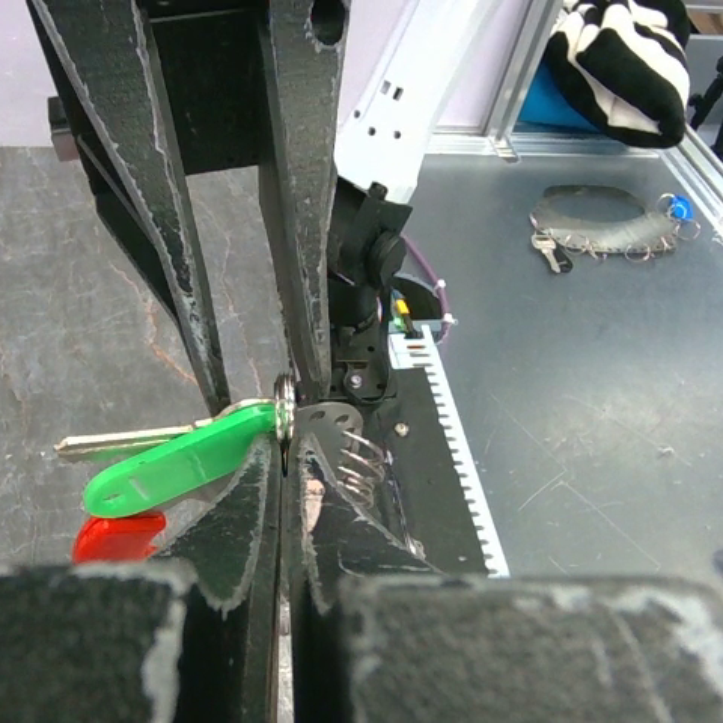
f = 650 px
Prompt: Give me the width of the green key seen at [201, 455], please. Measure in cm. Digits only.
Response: 1.3

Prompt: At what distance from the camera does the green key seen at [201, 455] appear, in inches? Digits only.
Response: 5.5

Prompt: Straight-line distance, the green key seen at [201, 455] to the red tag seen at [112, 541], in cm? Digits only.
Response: 4.3

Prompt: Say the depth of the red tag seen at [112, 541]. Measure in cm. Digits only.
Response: 16.3

